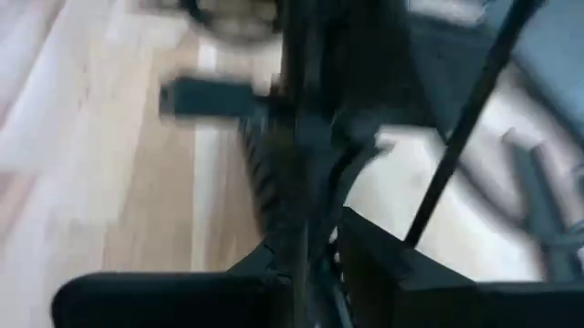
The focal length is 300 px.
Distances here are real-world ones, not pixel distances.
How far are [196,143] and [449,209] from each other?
0.25m

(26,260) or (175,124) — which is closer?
(26,260)

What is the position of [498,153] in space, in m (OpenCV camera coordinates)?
(0.256, -0.015, 0.367)

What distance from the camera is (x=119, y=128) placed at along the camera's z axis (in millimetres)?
236

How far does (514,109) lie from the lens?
0.44m

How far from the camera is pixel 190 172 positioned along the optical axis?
0.23m

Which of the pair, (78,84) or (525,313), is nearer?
(525,313)

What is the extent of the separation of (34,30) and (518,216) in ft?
1.68

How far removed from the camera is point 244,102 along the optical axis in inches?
5.74

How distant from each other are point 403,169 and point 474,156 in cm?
11.3

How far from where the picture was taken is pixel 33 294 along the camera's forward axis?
0.16 meters

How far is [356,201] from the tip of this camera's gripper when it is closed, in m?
0.16

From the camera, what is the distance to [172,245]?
7.85 inches

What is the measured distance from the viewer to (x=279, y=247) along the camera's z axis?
71 mm

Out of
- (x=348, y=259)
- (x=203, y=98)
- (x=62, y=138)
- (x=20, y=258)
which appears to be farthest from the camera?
(x=62, y=138)

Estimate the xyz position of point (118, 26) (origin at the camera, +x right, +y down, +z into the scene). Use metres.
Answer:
(-0.179, -0.141, 0.298)

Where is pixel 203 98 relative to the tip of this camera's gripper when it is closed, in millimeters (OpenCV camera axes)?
(-53, -50, 28)

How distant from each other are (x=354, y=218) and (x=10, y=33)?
33.9cm

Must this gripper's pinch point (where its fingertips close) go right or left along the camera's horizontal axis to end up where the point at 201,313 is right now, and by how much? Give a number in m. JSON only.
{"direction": "left", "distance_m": 0.022}

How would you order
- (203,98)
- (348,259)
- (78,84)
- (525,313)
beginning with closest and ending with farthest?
(525,313) < (348,259) < (203,98) < (78,84)

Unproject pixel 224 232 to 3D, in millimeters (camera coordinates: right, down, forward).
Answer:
(-51, 49, 214)

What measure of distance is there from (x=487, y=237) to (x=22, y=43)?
460 mm

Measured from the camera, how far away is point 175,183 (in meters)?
0.22

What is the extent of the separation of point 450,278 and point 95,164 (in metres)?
0.24

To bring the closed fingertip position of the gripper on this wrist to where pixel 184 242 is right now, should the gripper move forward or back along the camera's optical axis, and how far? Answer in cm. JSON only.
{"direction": "forward", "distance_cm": 9.4}

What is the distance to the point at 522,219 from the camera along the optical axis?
31.4 centimetres

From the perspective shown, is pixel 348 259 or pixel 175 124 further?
pixel 175 124
